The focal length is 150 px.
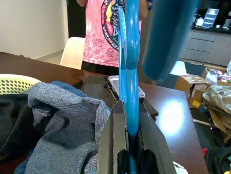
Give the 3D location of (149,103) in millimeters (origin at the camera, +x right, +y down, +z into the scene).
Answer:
(121, 65, 522)

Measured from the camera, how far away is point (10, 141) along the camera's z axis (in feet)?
0.693

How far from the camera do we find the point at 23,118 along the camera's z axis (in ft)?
0.697

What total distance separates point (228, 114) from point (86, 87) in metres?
1.317

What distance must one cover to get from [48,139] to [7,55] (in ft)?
2.929

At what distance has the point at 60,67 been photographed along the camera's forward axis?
0.775 m

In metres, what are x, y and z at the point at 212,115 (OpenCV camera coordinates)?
(0.918, 0.287, 1.379)

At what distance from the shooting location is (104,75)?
2.319 ft

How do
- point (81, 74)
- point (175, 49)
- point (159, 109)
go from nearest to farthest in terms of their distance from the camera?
point (175, 49)
point (159, 109)
point (81, 74)

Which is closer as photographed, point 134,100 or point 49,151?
point 134,100

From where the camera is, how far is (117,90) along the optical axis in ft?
1.596

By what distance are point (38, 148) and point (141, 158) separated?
0.170 meters

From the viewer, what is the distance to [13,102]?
0.741 ft

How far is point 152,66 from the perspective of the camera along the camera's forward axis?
0.229 feet

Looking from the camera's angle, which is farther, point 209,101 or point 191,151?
point 209,101

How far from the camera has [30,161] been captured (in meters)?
0.176

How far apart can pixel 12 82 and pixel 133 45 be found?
496 millimetres
